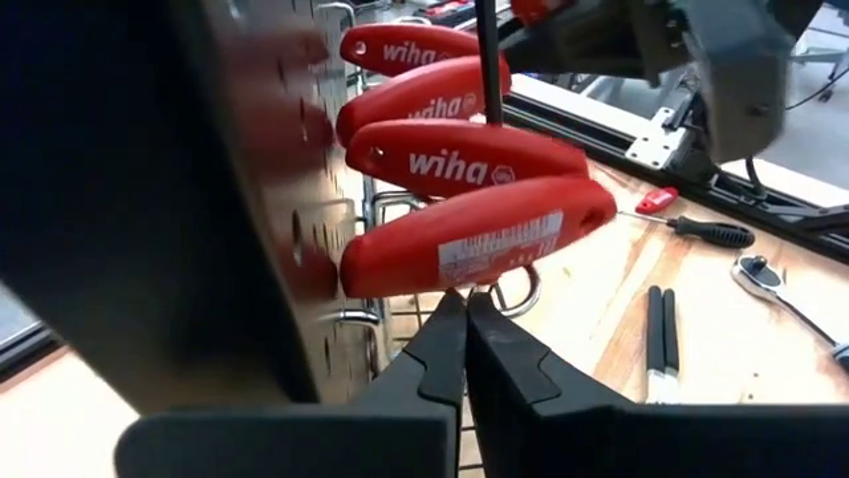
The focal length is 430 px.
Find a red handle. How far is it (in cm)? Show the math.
Pixel: (479, 234)
Opposite edges: (464, 196), (490, 279)
Size in pixels = √((490 - 464)² + (279 - 196)²) = 87 px
Physical size ≈ 2.3 cm
Depth = focal length · physical size / size in pixels = 430 · 2.3 / 87 = 11.4 cm
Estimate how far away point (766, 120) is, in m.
0.135
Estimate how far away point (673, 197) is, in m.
0.548
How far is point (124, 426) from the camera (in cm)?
32.6
